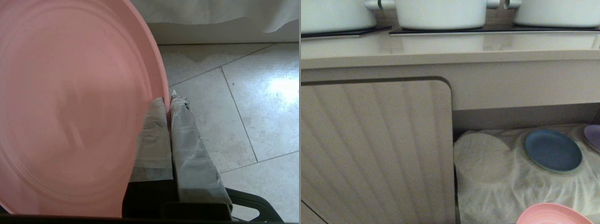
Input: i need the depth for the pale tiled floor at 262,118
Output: 61.4 cm.
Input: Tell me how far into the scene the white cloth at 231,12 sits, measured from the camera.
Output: 33.2 cm.
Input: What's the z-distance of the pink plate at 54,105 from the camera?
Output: 18.5 cm.
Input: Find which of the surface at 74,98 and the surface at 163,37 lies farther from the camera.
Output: The surface at 163,37.
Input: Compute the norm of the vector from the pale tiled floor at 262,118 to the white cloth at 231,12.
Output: 39.9 cm.
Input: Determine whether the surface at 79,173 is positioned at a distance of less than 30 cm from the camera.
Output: Yes.
